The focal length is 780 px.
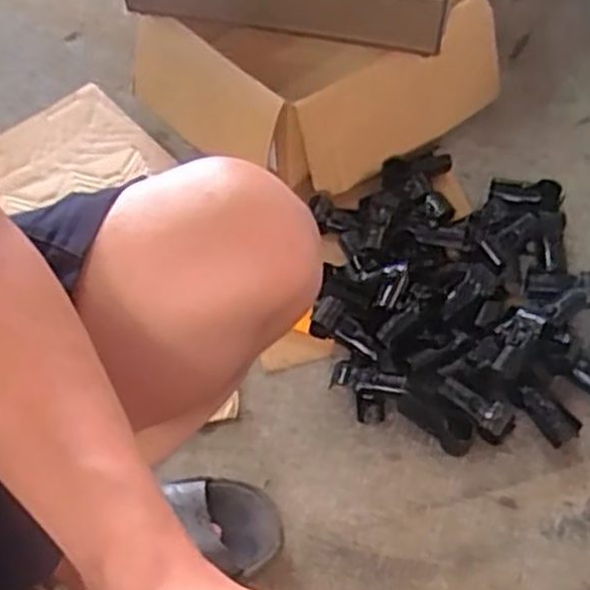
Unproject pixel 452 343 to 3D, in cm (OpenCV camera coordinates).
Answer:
(16.5, 5.2, 82.8)

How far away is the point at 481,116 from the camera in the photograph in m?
1.027

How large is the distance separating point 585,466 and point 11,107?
88.5cm

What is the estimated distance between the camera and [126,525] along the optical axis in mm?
319

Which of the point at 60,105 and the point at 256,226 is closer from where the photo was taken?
the point at 256,226

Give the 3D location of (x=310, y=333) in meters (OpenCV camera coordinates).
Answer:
(0.017, 0.043, 0.858)

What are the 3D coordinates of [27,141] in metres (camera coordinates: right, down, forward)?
(-0.357, -0.204, 1.048)

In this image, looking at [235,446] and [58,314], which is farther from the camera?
[235,446]

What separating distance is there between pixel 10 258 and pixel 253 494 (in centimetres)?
43.5

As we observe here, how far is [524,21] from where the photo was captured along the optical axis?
3.875ft

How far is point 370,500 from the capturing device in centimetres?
75.9

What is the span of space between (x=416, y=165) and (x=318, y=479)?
404mm

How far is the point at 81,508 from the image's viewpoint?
0.328m

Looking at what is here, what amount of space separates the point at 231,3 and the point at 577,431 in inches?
24.03

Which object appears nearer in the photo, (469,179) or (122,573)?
(122,573)

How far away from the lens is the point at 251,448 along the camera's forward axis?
79.2 cm

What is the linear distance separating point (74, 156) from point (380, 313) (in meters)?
0.476

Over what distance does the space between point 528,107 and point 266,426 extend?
57.3cm

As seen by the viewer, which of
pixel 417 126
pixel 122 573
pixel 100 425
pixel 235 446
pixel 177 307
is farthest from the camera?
pixel 417 126

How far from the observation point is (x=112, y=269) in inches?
17.02

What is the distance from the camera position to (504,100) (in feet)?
3.476

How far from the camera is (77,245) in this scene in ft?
1.465

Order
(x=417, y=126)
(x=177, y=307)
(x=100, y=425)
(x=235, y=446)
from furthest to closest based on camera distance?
1. (x=417, y=126)
2. (x=235, y=446)
3. (x=177, y=307)
4. (x=100, y=425)
